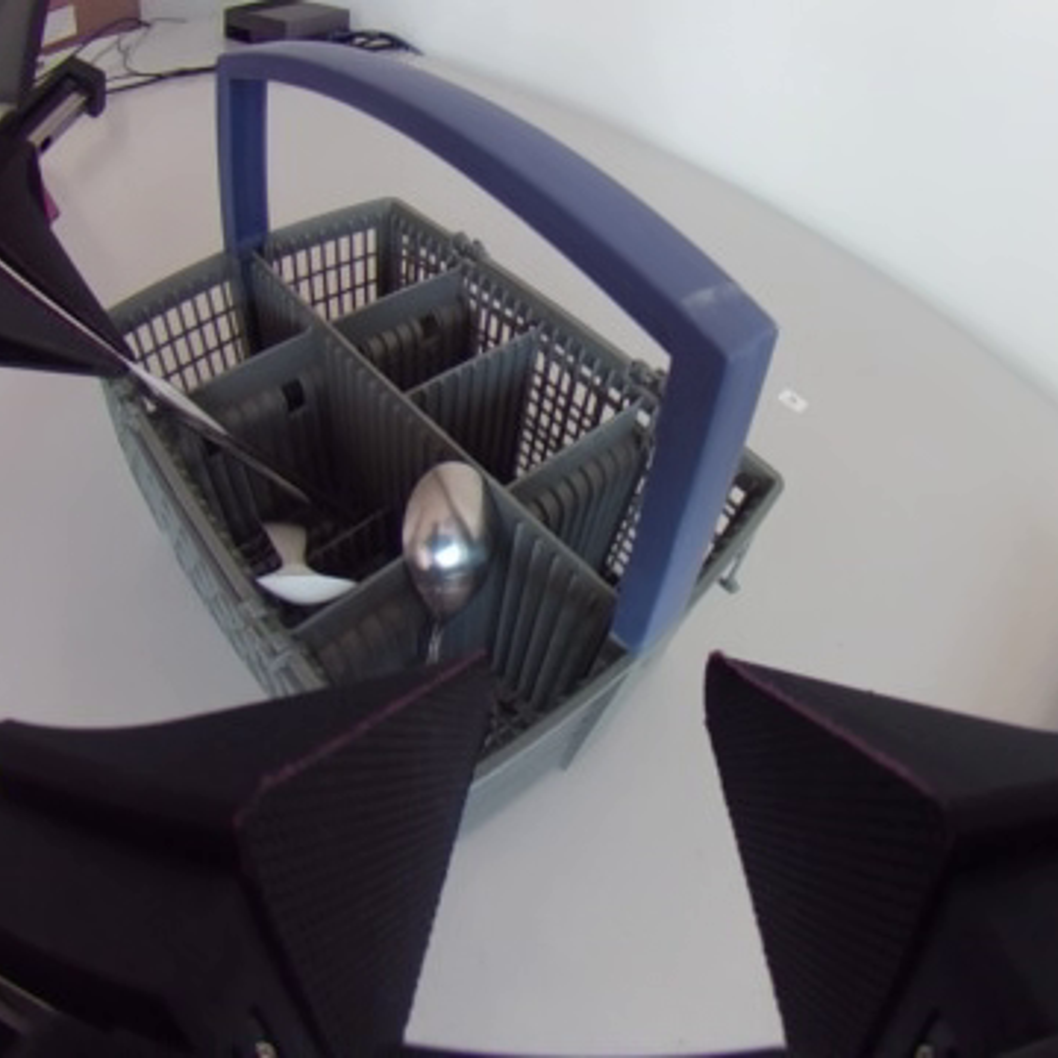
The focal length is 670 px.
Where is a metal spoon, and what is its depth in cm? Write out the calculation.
Position in the image: (445, 515)
Edges: (407, 562), (486, 562)
Span in the image = 486 - 407 = 79 px
Actual span ≈ 2.2 cm
Distance from the camera = focal length · actual span / span in the image = 670 · 2.2 / 79 = 18.7 cm
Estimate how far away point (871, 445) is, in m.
0.424
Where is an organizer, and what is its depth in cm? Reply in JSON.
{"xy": [504, 380], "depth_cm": 24.4}
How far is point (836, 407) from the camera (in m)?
0.441
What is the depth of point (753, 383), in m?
0.109
